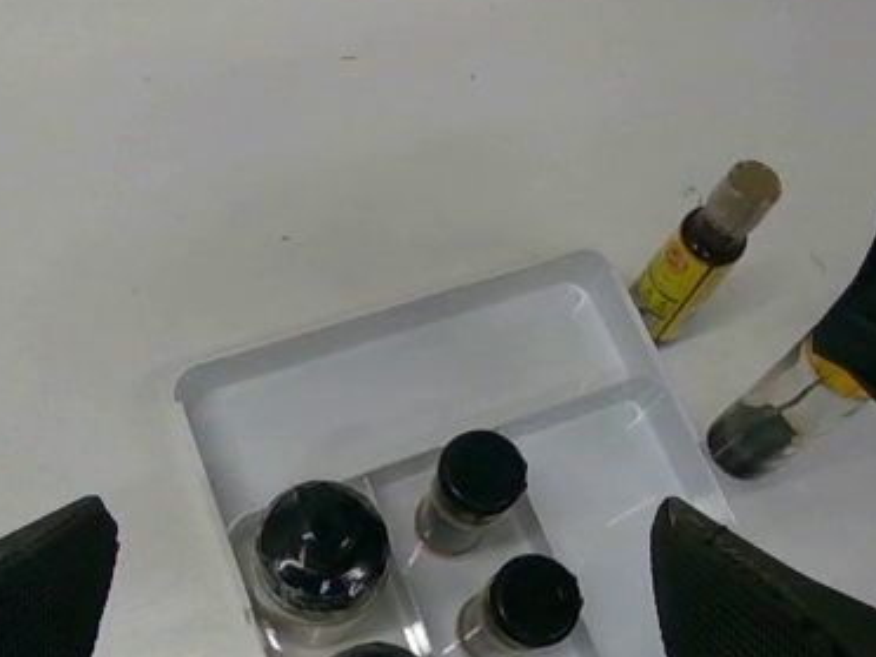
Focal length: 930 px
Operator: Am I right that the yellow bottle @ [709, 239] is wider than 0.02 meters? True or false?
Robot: true
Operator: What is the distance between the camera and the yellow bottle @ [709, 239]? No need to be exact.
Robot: Somewhere near 0.48 meters.
